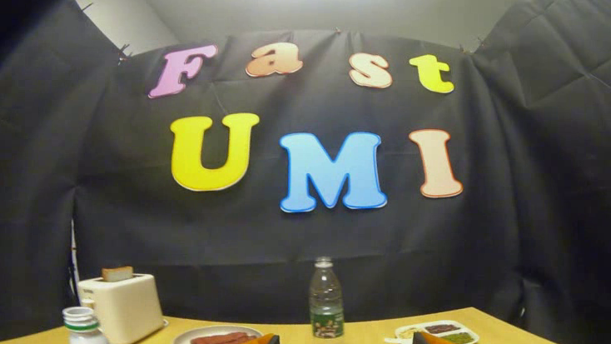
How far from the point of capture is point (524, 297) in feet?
2.042

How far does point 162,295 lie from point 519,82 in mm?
1563

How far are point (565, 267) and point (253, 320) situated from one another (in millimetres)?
1020

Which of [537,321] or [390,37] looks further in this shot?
[390,37]

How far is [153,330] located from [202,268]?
0.289 m

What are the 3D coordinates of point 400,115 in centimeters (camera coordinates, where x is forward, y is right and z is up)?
(87.5, 30.9, 23.2)

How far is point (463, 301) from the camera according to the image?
674 mm

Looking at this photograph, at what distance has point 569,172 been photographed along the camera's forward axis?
0.569m

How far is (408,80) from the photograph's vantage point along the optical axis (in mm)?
924

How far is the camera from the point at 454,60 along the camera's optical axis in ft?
3.194

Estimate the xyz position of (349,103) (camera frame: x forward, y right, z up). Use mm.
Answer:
(891, 136, 268)

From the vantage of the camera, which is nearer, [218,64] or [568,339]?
[568,339]

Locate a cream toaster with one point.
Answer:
[121,306]

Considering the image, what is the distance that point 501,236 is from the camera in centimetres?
72.8

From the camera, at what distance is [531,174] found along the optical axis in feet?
2.370

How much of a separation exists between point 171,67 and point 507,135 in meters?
1.391

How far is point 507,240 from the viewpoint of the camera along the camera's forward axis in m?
0.719

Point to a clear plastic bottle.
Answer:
(327,310)
